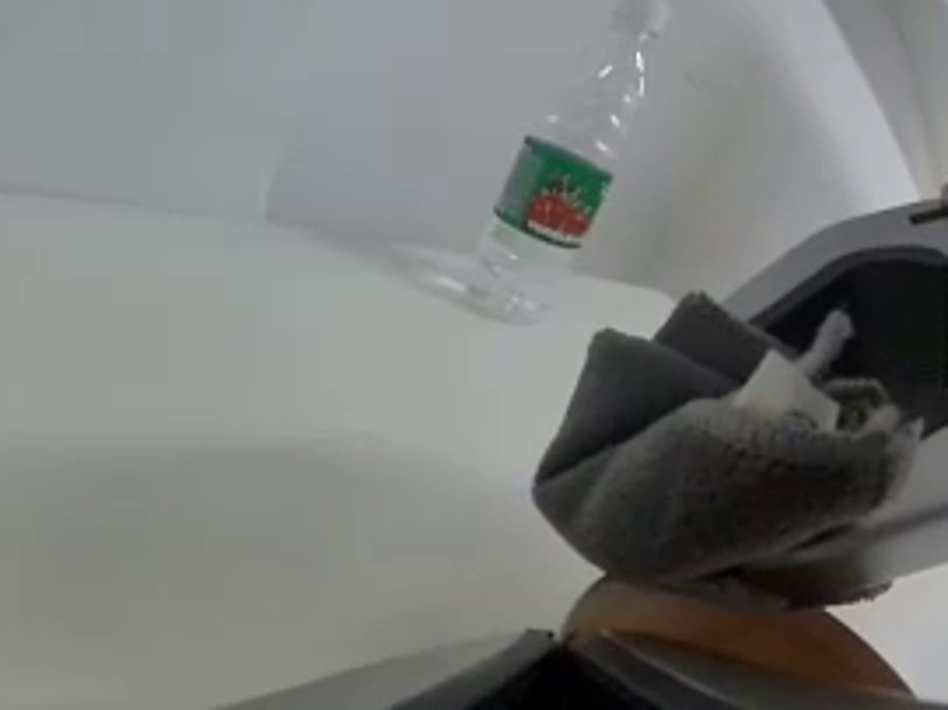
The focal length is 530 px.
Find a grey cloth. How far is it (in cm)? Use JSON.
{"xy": [669, 484], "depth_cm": 9.5}
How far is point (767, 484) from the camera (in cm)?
8.1
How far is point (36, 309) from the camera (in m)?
0.171
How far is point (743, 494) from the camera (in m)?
0.084
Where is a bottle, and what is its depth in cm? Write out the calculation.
Pixel: (561, 173)
Edges: (532, 134), (613, 175)
Apparent size = √((613 - 532)² + (175 - 134)²) = 91 px
Physical size ≈ 5.6 cm
Depth = focal length · physical size / apparent size = 530 · 5.6 / 91 = 32.6 cm
